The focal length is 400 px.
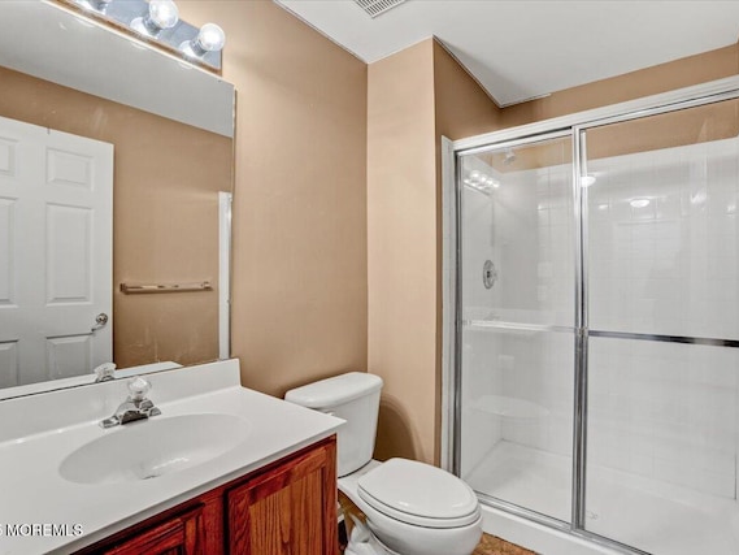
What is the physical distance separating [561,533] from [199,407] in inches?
65.2

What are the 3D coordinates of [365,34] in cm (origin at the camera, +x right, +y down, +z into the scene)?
(-2, -119, 197)

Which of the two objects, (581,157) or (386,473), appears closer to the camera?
(386,473)

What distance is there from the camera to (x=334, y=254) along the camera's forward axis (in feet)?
6.57

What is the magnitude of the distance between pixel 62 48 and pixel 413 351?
176cm

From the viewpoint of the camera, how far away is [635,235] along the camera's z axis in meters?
2.18

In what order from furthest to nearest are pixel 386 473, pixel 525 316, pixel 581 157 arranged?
pixel 525 316
pixel 581 157
pixel 386 473

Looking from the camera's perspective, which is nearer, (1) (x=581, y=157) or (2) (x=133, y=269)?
(2) (x=133, y=269)

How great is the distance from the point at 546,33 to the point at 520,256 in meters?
1.13

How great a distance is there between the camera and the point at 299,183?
182 cm

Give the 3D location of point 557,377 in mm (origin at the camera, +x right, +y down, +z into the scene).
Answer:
(1141, 606, 2434)

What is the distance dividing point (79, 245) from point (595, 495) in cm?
250

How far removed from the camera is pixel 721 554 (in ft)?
5.65

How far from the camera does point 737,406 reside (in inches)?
77.9

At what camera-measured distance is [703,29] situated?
76.1 inches

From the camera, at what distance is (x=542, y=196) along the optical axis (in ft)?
7.58

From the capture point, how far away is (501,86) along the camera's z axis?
2.50 meters

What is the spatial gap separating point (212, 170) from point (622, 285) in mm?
2146

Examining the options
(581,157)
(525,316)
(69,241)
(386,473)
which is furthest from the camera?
(525,316)

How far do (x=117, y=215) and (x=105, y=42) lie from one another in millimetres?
530

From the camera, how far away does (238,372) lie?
1.54 meters

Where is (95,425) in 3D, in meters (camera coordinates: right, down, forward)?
(-0.80, 0.43, 1.17)
